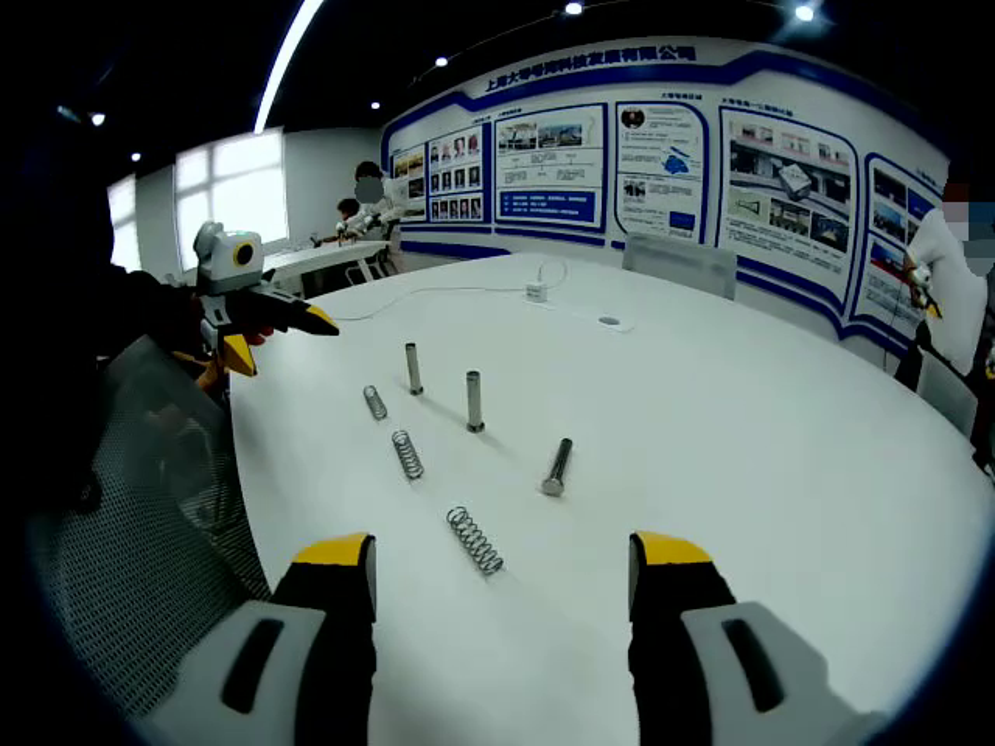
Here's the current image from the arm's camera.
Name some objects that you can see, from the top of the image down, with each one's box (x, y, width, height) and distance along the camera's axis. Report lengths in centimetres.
- information board: [616, 101, 91, 140], 153.9 cm
- information board: [494, 104, 112, 126], 218.7 cm
- information board: [429, 126, 55, 96], 281.8 cm
- information board: [392, 145, 34, 77], 336.8 cm
- gray mesh chair: [622, 233, 115, 67], 93.6 cm
- white power strip: [525, 297, 111, 37], 58.6 cm
- metal bolt: [406, 343, 17, 52], 35.9 cm
- metal bolt: [466, 371, 19, 61], 30.3 cm
- metal spring: [362, 385, 25, 36], 33.7 cm
- metal spring: [392, 431, 32, 49], 26.0 cm
- metal bolt: [541, 438, 31, 58], 23.5 cm
- metal spring: [446, 507, 58, 70], 18.0 cm

